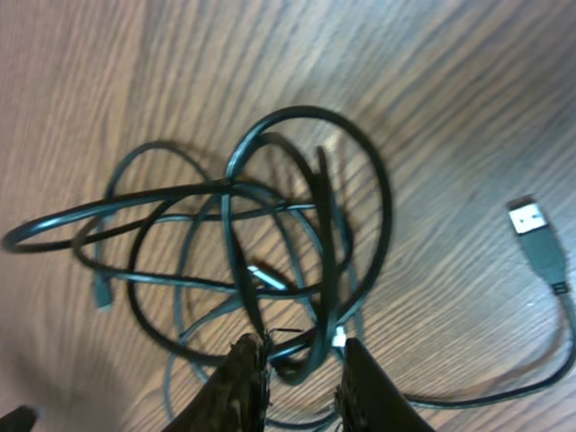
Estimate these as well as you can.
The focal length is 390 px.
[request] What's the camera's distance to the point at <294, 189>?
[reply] The depth is 22.3cm.
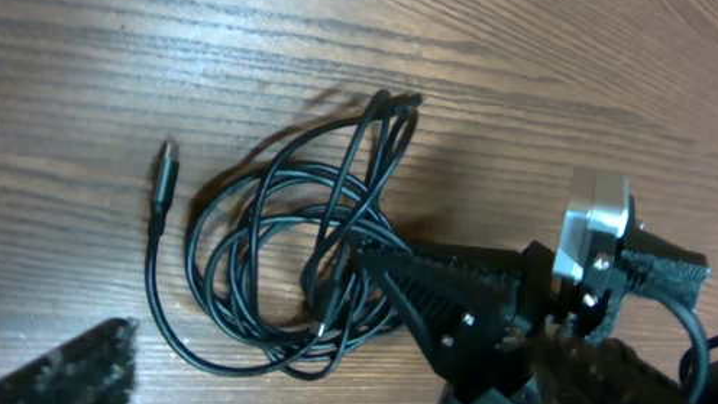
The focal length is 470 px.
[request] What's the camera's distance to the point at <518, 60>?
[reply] The depth is 30.7cm.
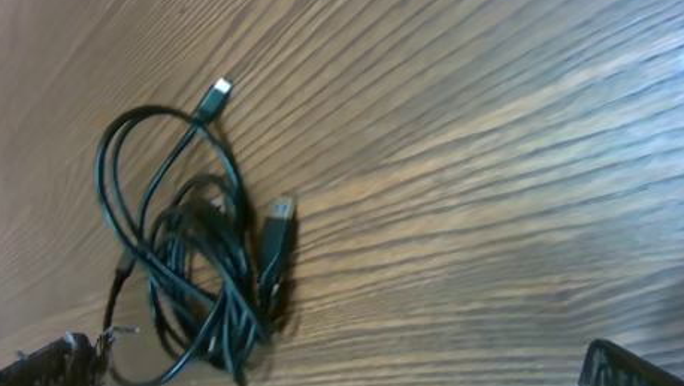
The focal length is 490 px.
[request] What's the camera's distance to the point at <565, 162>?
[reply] The depth is 17.4cm.
